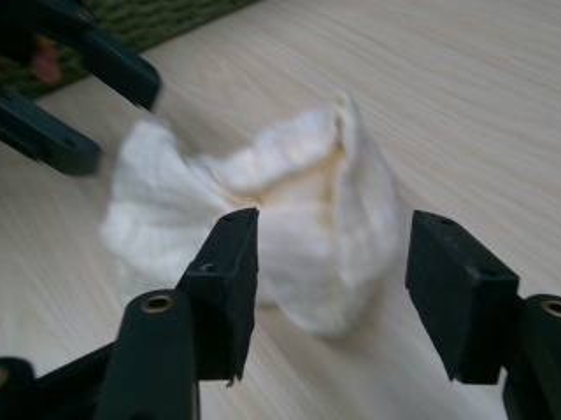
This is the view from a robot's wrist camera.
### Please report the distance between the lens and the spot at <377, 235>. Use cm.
16.1

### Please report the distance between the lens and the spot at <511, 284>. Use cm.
6.7

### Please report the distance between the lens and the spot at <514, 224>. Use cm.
19.0

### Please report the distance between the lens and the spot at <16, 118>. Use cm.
15.1

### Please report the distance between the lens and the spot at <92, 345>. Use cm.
18.0

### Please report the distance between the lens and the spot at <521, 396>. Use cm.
6.4

